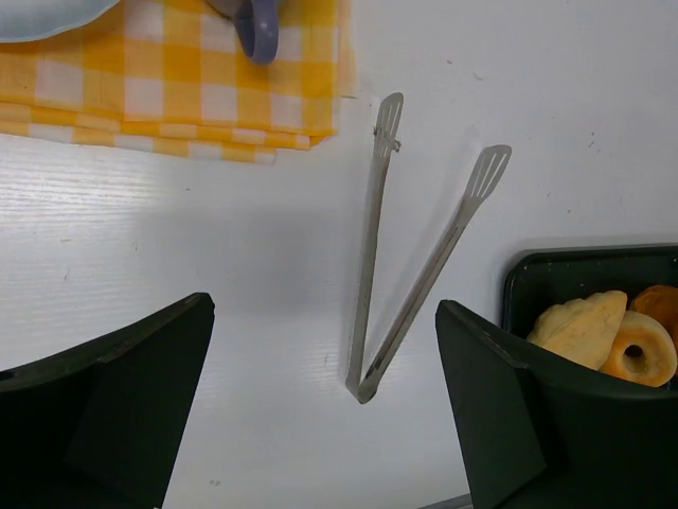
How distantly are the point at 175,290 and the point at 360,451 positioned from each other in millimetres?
238

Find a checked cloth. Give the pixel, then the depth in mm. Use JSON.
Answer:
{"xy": [160, 95], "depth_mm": 286}

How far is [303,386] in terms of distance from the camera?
37.5cm

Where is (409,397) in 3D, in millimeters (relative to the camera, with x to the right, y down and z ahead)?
(71, 140, 420)

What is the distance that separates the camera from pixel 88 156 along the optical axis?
11.29 inches

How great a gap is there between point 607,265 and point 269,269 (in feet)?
1.338

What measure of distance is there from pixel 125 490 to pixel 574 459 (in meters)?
0.093

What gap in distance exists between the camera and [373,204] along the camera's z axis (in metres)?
0.374

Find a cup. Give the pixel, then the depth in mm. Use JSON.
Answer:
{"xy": [256, 25], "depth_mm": 235}

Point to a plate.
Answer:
[42,12]

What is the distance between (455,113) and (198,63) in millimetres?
231

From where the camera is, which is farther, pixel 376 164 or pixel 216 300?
pixel 376 164

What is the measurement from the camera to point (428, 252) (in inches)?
15.88

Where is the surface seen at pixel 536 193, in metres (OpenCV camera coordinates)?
(0.211, -0.069, 0.443)

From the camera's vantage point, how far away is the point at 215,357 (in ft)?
1.120

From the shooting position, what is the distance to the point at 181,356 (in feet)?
0.408

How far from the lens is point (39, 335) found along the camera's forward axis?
0.292 metres

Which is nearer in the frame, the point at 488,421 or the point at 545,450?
the point at 545,450

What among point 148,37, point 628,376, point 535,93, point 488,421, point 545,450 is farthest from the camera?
point 628,376

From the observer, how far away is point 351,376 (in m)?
0.391
